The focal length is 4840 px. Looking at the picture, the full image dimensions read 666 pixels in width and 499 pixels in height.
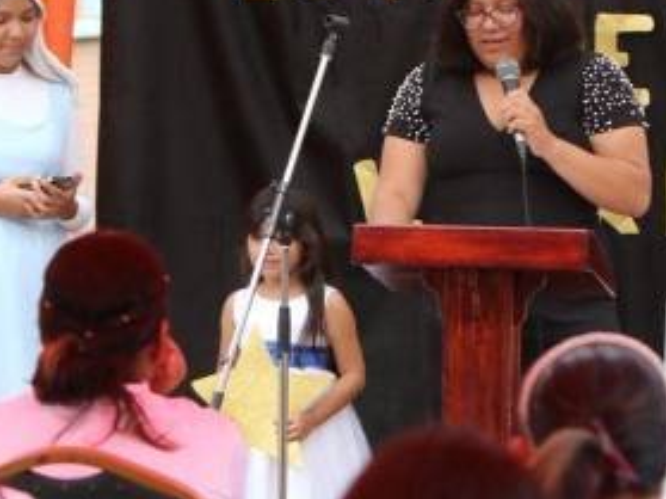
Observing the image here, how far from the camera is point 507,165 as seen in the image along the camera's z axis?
1140 cm

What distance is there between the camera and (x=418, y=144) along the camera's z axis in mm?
11752

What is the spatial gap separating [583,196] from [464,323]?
66.4 inches

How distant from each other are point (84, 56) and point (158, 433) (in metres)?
8.65

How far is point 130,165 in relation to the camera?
14981 mm

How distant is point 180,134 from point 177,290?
0.48 meters

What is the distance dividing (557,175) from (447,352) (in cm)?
165

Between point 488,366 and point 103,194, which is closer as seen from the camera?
point 488,366

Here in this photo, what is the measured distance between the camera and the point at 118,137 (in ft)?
49.2

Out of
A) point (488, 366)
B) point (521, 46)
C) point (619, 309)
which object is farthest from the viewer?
point (619, 309)

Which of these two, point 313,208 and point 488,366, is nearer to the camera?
point 488,366

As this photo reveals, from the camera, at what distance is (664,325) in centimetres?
1445

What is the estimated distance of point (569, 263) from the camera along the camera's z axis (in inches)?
366

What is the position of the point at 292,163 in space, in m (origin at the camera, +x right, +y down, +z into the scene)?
(-0.09, -0.19, 10.57)

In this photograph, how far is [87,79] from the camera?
16.5 metres

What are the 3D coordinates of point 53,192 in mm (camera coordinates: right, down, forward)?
(-745, -153, 12921)

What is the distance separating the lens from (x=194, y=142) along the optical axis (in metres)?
14.9

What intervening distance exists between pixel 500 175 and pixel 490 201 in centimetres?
7

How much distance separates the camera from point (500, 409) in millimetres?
9735

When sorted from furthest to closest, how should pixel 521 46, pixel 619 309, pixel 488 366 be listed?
1. pixel 619 309
2. pixel 521 46
3. pixel 488 366

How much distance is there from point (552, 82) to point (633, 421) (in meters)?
5.76

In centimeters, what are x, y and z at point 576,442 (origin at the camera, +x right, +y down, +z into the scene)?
(28, 22, 548)

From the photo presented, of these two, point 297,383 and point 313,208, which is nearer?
point 297,383
